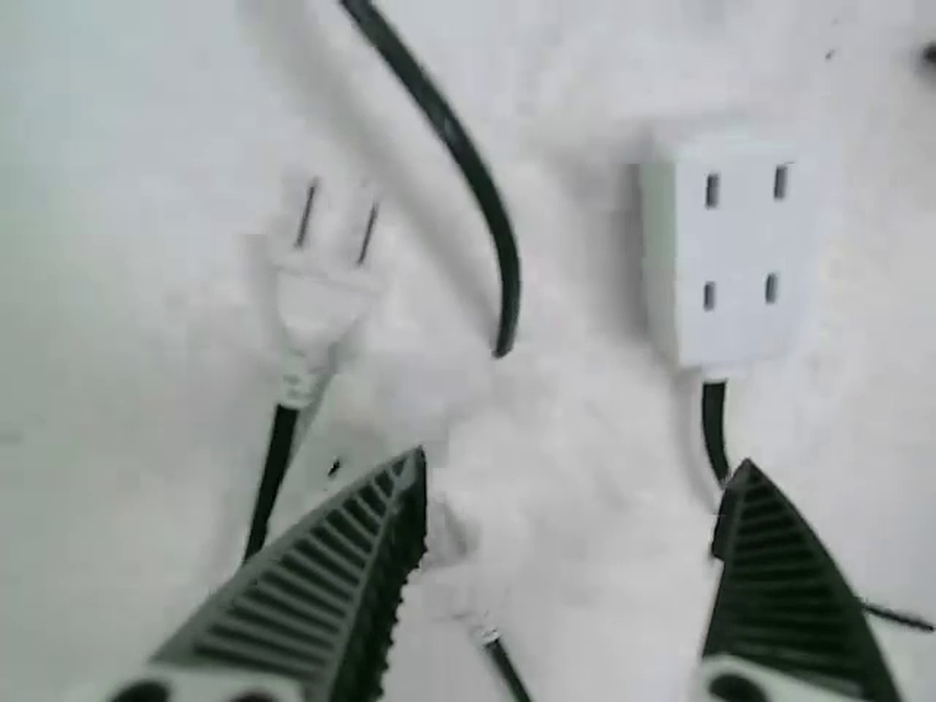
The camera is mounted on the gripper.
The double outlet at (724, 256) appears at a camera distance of 12.6 cm.
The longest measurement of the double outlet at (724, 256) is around 4.7 cm.
